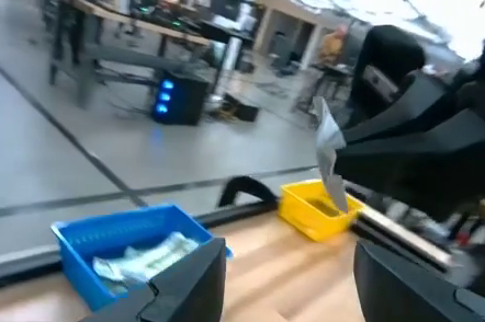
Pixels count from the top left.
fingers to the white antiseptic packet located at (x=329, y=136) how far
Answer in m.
I'd put it at 0.089 m.
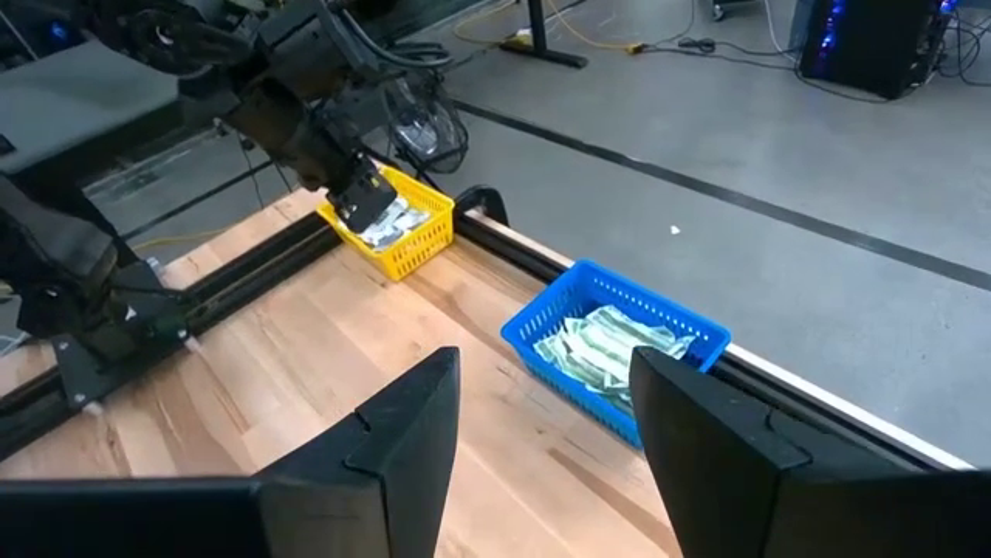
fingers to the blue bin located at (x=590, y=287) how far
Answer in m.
I'd put it at 0.371 m.
